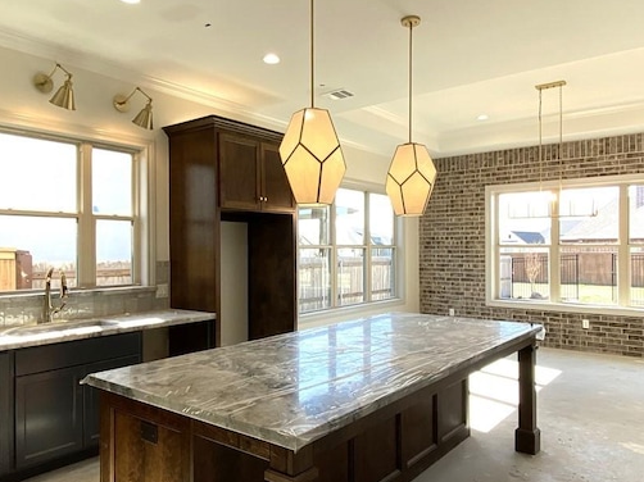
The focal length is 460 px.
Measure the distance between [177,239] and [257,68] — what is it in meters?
1.62

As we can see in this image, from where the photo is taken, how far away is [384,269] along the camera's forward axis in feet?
23.5

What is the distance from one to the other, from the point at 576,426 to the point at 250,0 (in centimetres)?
386

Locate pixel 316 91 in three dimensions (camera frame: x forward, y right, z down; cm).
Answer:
(432, -5, -140)

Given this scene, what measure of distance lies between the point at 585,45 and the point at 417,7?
142 cm

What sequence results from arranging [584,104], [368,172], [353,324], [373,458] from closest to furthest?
1. [373,458]
2. [353,324]
3. [584,104]
4. [368,172]

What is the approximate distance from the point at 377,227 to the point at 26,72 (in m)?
4.85

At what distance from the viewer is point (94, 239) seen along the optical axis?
3.71 meters

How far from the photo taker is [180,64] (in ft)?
12.4

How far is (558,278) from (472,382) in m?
2.64

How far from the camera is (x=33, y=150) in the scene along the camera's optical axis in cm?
343

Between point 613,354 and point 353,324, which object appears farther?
point 613,354

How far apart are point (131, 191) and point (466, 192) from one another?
16.6 feet

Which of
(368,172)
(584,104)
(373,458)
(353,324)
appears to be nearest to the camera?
(373,458)

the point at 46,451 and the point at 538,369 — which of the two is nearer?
the point at 46,451

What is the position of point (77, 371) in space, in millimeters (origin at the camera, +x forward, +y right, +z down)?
(3012, -1593, 850)

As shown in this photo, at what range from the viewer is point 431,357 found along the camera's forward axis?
2276 mm

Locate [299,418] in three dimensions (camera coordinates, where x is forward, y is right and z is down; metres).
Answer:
(1.43, -0.07, 0.55)

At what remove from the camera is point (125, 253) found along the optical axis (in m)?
3.95

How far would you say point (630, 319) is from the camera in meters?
5.83

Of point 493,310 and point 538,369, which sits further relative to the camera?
point 493,310

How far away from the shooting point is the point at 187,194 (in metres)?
4.00

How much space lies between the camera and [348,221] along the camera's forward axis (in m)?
6.46
